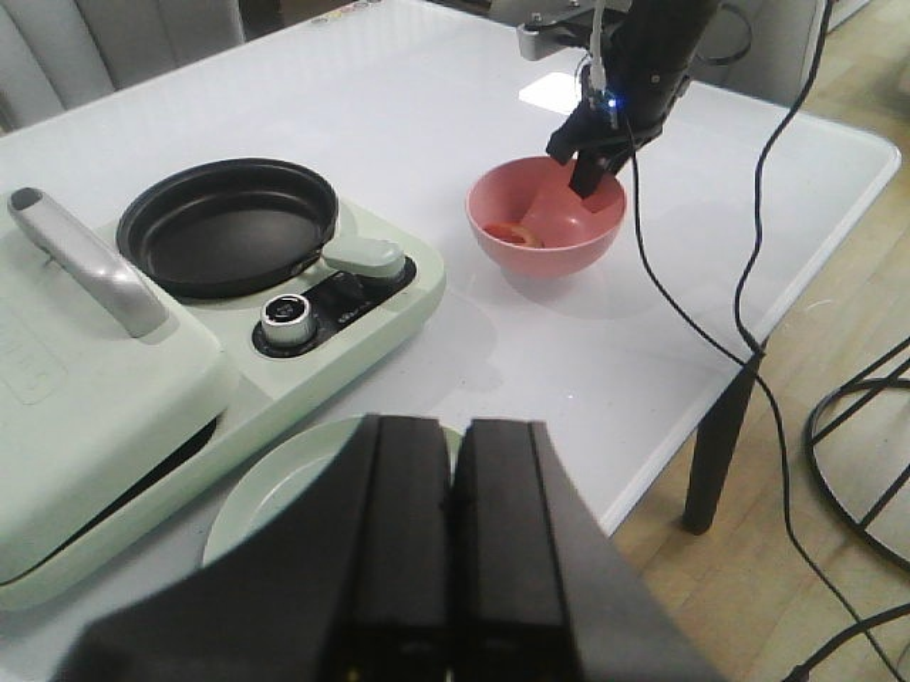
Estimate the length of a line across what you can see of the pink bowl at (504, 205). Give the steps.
Real span ~ 12.7 cm
Edges: (470, 192), (612, 239)
Apparent span = sqrt((612 - 470)**2 + (239 - 192)**2) = 150 px
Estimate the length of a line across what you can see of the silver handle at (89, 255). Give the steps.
Real span ~ 2.4 cm
Edges: (72, 275), (103, 242)
Apparent span = sqrt((103 - 72)**2 + (275 - 242)**2) = 45 px
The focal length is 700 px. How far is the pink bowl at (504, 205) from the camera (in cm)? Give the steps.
Distance from the camera = focal length * real span / apparent span = 700 * 12.7 / 150 = 59.3 cm
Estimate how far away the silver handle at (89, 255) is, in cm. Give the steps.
Distance from the camera = focal length * real span / apparent span = 700 * 2.4 / 45 = 37.3 cm
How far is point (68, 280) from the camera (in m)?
0.429
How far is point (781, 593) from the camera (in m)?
1.194
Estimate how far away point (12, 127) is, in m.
1.109
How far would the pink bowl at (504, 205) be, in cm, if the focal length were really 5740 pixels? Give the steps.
Distance from the camera = focal length * real span / apparent span = 5740 * 12.7 / 150 = 486.0 cm
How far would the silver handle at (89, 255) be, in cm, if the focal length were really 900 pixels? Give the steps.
Distance from the camera = focal length * real span / apparent span = 900 * 2.4 / 45 = 48.0 cm
